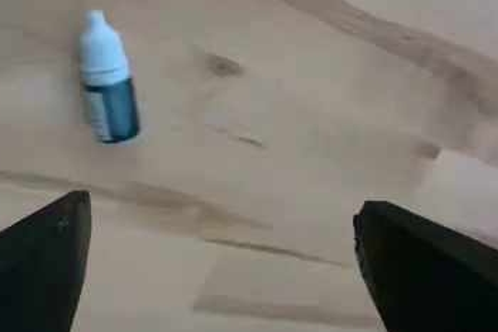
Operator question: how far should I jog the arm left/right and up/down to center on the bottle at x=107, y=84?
left 4.0 cm, up 1.3 cm
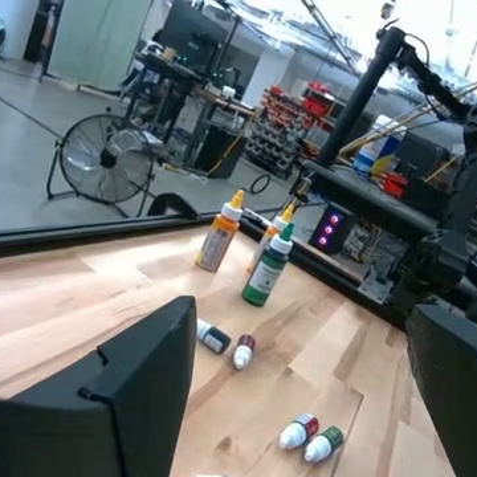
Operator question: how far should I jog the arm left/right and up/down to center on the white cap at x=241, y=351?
left 3.7 cm, down 19.6 cm
